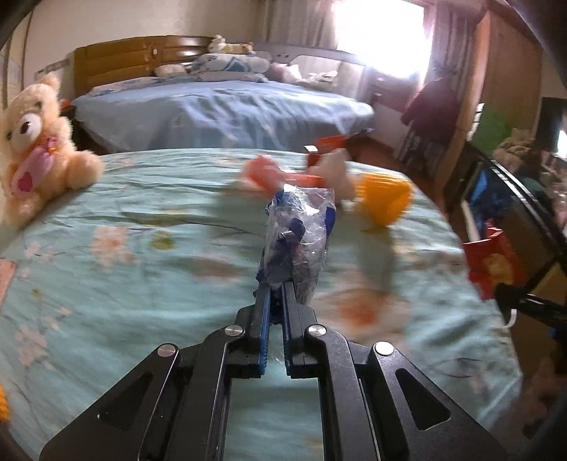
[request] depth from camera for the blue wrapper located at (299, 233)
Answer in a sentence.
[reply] The blue wrapper located at (299, 233) sits 133 millimetres from the camera.
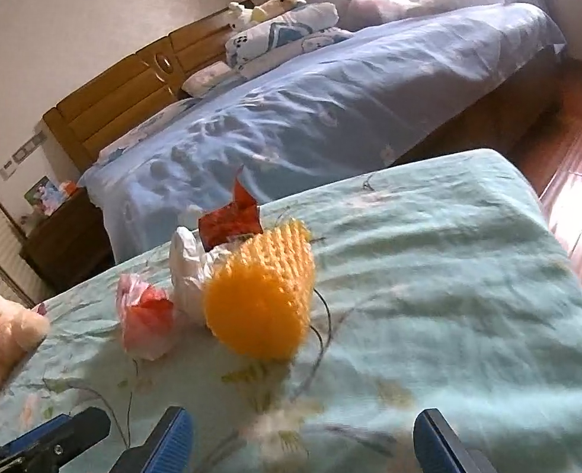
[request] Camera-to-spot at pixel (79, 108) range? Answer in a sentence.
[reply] From the viewpoint of this photo, the spot at pixel (79, 108) is 2038 millimetres away.
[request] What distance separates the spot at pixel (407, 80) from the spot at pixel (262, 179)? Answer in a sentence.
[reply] Taking depth into account, the spot at pixel (407, 80) and the spot at pixel (262, 179) are 391 millimetres apart.
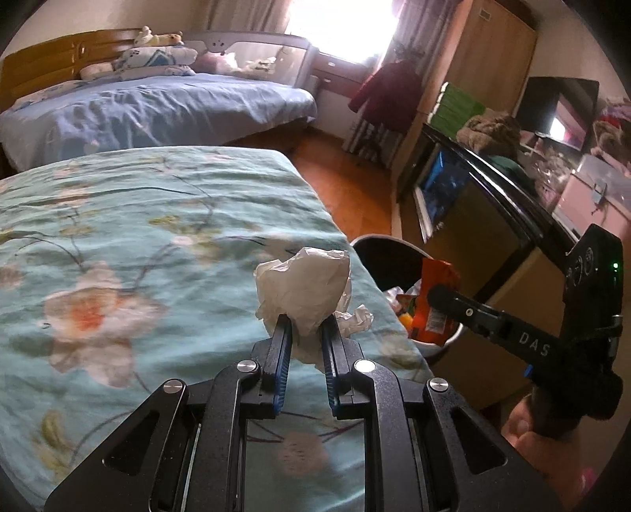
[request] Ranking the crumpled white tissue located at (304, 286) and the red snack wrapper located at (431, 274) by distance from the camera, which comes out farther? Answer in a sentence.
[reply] Seen from the camera, of the crumpled white tissue located at (304, 286) and the red snack wrapper located at (431, 274) the further one is the red snack wrapper.
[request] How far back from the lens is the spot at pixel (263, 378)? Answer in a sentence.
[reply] Relative to the camera, the spot at pixel (263, 378) sits at a depth of 75 millimetres.
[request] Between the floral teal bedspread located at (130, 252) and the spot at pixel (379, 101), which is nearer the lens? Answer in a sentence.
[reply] Between the spot at pixel (379, 101) and the floral teal bedspread located at (130, 252), the lens is nearest to the floral teal bedspread located at (130, 252).
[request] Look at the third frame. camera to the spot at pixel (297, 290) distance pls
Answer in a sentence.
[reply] Seen from the camera, the spot at pixel (297, 290) lies at a depth of 111 millimetres.
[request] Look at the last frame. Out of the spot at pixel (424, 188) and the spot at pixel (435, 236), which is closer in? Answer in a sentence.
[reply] Measured from the camera, the closer of the spot at pixel (424, 188) and the spot at pixel (435, 236) is the spot at pixel (435, 236).
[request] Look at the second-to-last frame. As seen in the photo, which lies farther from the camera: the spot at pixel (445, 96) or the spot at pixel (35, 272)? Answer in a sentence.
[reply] Of the spot at pixel (445, 96) and the spot at pixel (35, 272), the camera is farther from the spot at pixel (35, 272).
